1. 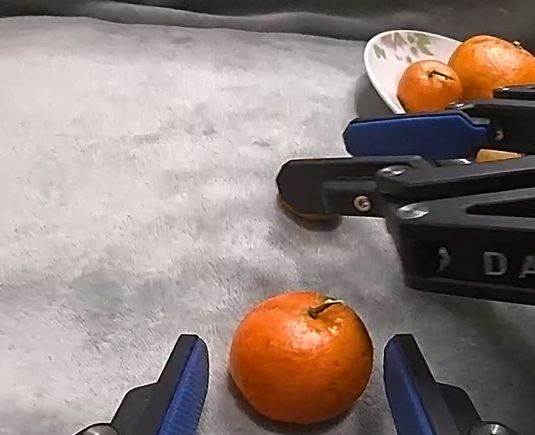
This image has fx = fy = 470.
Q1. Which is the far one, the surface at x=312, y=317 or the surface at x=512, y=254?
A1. surface at x=312, y=317

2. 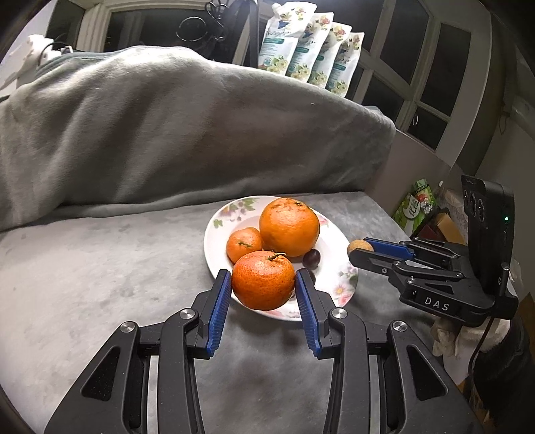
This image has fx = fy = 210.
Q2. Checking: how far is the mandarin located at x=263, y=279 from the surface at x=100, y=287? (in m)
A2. 0.176

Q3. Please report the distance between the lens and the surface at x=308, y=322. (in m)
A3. 0.079

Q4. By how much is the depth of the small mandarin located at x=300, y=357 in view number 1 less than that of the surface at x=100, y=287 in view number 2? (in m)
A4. 0.035

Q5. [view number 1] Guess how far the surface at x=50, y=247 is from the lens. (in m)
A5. 0.158

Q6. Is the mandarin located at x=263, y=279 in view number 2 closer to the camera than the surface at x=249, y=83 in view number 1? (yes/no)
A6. Yes

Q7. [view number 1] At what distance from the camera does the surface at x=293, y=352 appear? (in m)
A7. 0.118

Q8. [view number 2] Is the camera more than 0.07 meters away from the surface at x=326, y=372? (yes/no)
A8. Yes

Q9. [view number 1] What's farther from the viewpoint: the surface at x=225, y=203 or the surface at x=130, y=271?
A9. surface at x=225, y=203

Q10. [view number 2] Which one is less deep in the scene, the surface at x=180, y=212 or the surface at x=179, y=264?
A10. surface at x=179, y=264

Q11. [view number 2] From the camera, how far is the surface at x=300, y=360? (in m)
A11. 0.155

